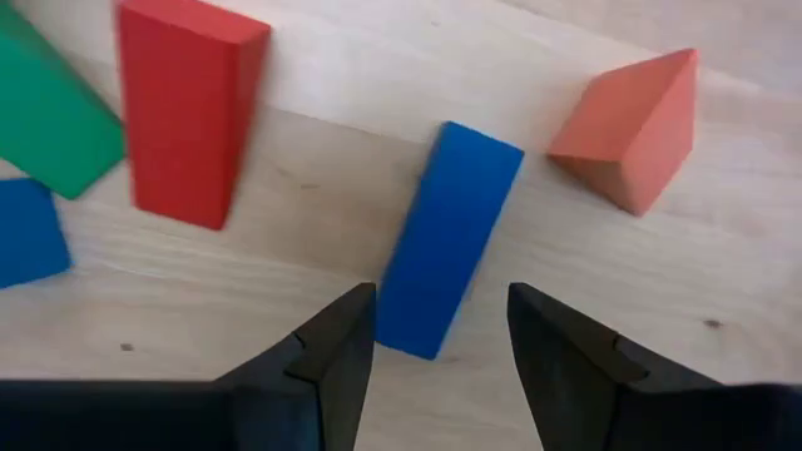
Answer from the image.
The lateral and vertical move bringing the gripper in line with the blue bar at pixel (447, 236) is 3 mm to the right and 11 mm up.
The blue bar at pixel (447, 236) lies ahead of the gripper tips, along the gripper axis, by 17 mm.
